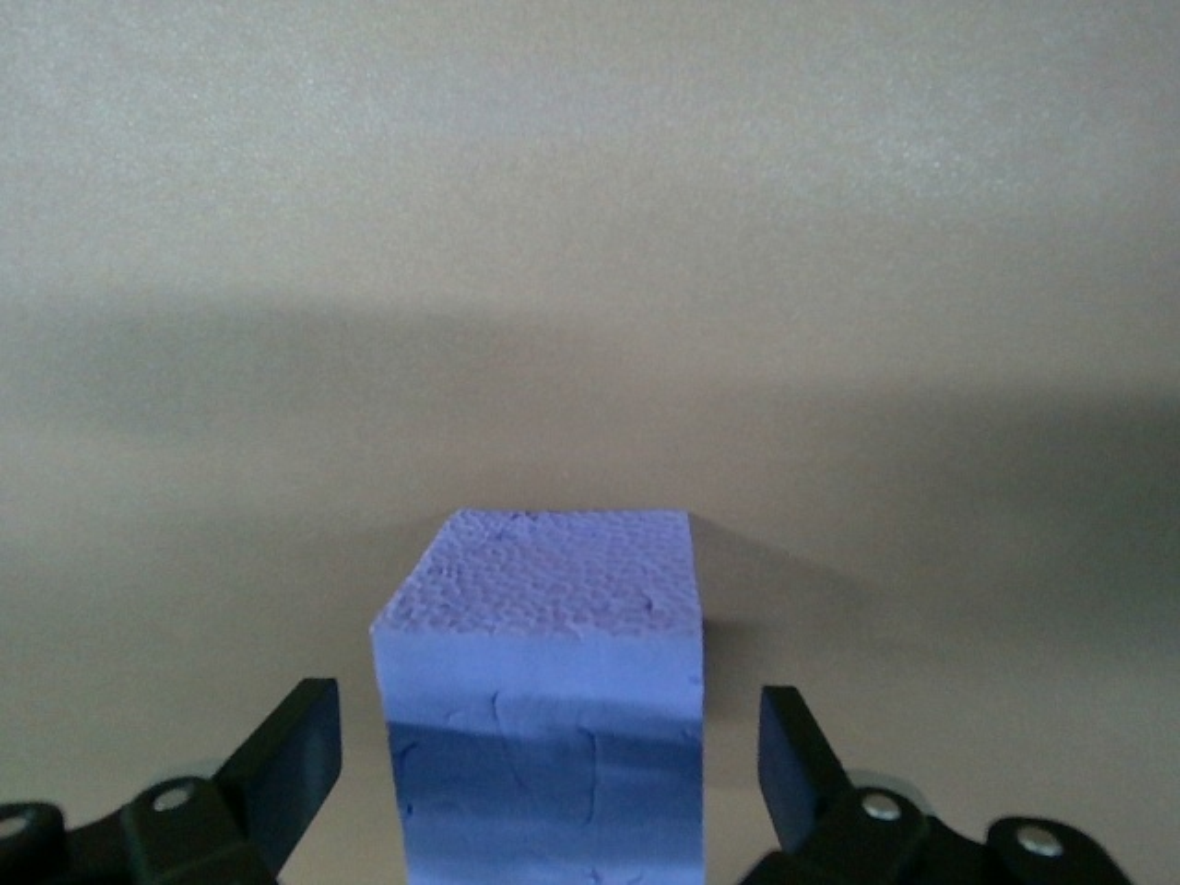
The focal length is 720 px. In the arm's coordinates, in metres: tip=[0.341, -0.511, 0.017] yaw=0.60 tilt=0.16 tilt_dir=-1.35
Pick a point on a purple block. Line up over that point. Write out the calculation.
Purple block: at (542, 712)
Going straight down, the gripper lands at: (550, 720)
Error right in the picture ≈ 0.004 m
Error up in the picture ≈ 0.026 m
Picture right, in the arm's axes = (cos(yaw), sin(yaw)) = (cos(0.60), sin(0.60)) = (0.825, 0.565)
Picture up, in the arm's axes = (-sin(yaw), cos(yaw)) = (-0.565, 0.825)
Move = error right · picture right + error up · picture up = 0.004 · (0.825, 0.565) + 0.026 · (-0.565, 0.825) = (-0.011, 0.024) m
New position = tip + move = (0.341, -0.511) + (-0.011, 0.024) = (0.330, -0.487) m
Length of the move = √((-0.011)² + 0.024²) = 0.026 m
Lined up before the move (within 0.02 m)? 0.026 ≥ 0.02, so no
